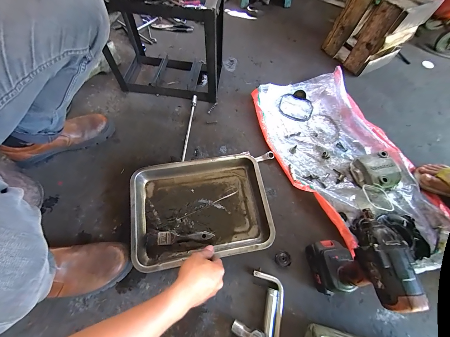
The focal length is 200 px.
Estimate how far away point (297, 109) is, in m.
0.75
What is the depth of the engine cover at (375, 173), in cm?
61.9
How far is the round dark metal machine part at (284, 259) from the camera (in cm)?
51.0
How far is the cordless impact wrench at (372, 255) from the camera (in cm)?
41.0
